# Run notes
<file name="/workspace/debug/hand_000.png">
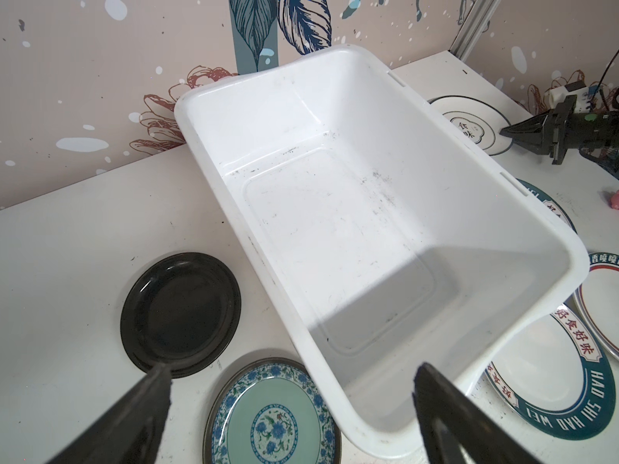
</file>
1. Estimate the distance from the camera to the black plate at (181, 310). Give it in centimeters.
34.1
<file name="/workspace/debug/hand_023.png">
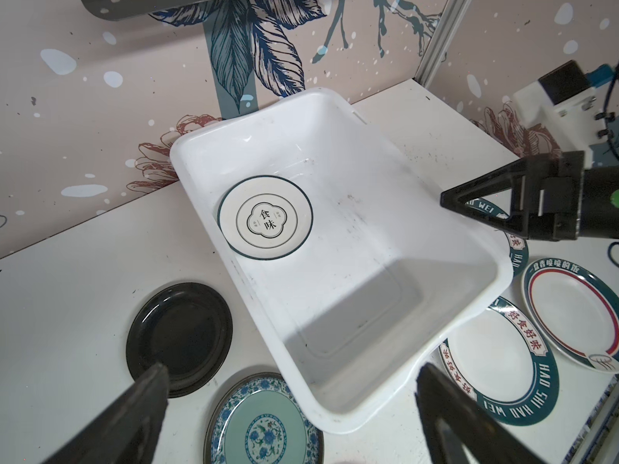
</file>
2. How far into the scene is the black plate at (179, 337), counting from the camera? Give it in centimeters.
38.5
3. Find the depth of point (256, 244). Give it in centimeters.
46.7
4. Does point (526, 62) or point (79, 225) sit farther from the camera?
point (526, 62)
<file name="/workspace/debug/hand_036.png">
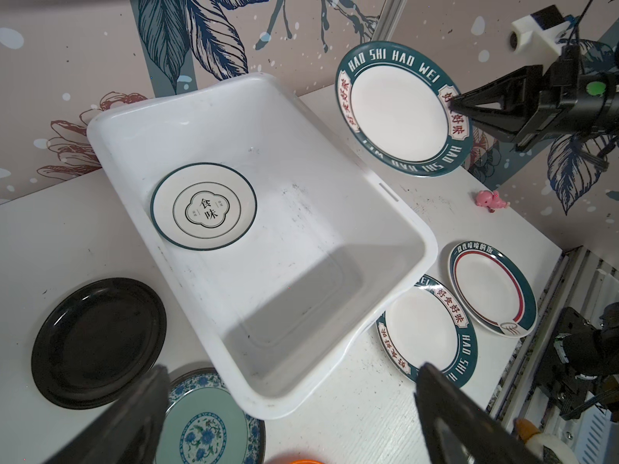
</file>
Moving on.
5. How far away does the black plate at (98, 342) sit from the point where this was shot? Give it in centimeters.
32.9
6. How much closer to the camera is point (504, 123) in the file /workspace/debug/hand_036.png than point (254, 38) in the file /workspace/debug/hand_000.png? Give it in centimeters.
12.0
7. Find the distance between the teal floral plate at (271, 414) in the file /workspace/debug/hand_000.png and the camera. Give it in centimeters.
31.0
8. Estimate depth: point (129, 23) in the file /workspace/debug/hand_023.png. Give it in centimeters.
33.3
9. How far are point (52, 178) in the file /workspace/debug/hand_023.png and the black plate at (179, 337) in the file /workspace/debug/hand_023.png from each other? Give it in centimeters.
32.1
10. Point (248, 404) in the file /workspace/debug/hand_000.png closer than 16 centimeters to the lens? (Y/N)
N
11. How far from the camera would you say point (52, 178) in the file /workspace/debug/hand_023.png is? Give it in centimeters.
39.5
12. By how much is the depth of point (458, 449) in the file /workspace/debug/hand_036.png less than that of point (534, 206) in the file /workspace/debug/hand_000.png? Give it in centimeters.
23.1
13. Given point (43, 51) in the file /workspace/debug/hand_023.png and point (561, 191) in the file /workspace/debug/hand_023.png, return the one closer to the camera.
point (561, 191) in the file /workspace/debug/hand_023.png
